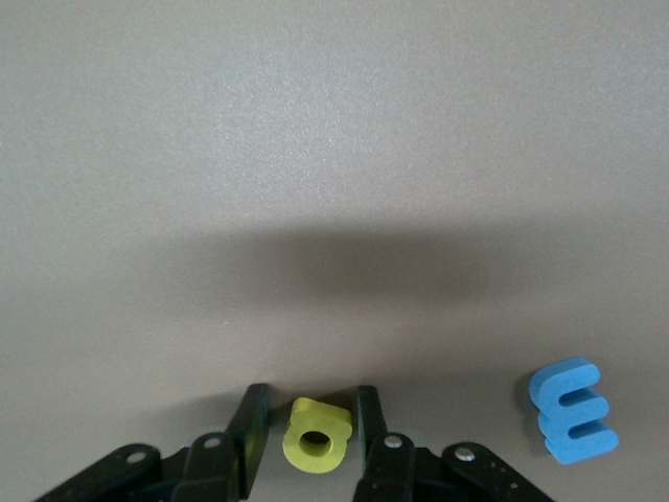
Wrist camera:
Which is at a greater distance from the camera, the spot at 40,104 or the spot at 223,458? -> the spot at 40,104
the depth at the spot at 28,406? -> approximately 156 millimetres
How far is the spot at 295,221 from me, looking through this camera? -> approximately 145 millimetres
